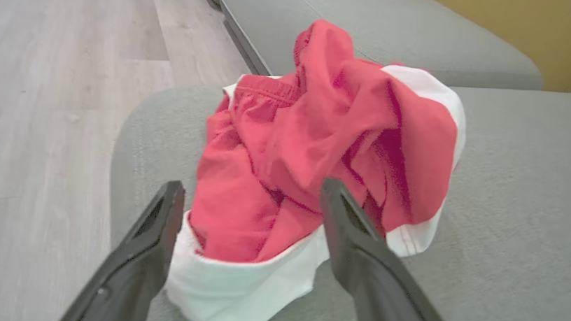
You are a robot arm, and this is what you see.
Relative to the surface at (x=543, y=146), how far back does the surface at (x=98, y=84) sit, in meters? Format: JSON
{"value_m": 0.540}
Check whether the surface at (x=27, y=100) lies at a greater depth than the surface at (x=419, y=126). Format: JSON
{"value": true}
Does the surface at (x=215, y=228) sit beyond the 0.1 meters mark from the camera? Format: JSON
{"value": true}
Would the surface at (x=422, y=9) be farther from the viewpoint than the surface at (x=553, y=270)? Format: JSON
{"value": true}
